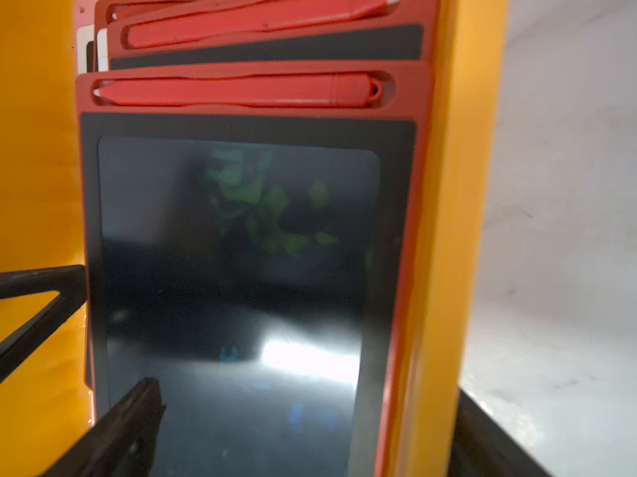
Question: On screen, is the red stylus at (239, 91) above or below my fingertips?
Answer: above

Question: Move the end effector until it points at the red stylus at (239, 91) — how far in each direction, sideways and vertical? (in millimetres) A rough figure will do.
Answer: 18 left; 79 up

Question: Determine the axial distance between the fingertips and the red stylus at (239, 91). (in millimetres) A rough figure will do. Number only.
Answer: 50

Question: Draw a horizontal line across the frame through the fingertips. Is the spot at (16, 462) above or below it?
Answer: below

